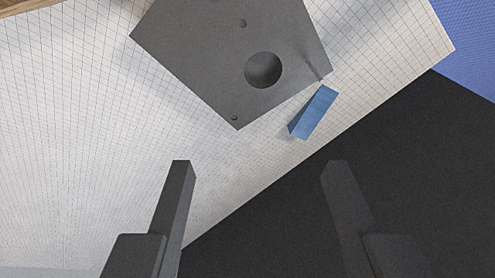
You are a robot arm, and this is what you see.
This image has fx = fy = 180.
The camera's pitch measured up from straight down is 45°.
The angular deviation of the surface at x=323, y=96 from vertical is 75°.
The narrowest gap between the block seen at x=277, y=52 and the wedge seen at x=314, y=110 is 5.0 cm.
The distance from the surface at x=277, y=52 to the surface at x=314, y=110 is 16.2 cm.
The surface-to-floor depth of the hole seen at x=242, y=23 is 0.3 cm.
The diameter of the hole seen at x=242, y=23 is 0.9 cm.
